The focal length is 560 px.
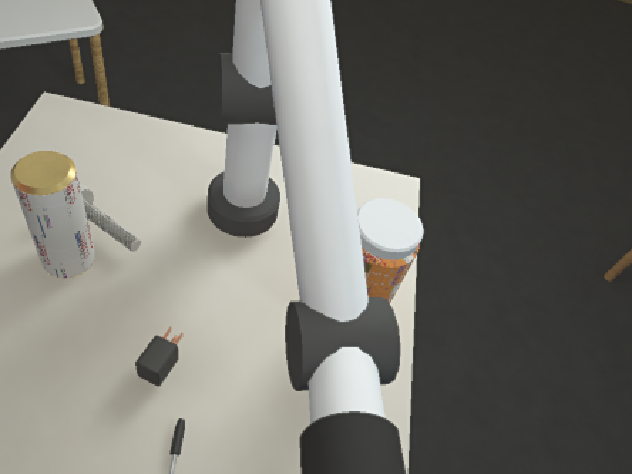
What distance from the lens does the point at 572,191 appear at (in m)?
2.095

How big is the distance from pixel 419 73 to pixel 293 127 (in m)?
2.161

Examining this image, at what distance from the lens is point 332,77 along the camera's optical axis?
0.382m

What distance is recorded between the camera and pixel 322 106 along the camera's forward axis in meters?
0.377

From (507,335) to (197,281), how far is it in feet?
4.202

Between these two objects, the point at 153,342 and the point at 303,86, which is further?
the point at 153,342

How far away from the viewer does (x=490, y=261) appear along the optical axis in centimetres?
181.1

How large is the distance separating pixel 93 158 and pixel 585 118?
226.4 cm

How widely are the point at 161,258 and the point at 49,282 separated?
0.376 feet

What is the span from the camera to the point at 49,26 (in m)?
1.420

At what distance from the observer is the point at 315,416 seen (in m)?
0.351

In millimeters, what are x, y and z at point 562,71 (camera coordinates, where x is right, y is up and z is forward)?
(1121, 751, 2604)

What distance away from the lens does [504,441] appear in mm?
1438

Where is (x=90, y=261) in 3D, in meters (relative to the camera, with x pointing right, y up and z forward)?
(-0.233, -0.025, 0.565)

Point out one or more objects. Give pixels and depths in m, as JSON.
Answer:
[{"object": "charger", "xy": [158, 359], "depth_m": 0.494}, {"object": "can", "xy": [54, 212], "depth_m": 0.481}]

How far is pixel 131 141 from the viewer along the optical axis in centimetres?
69.6
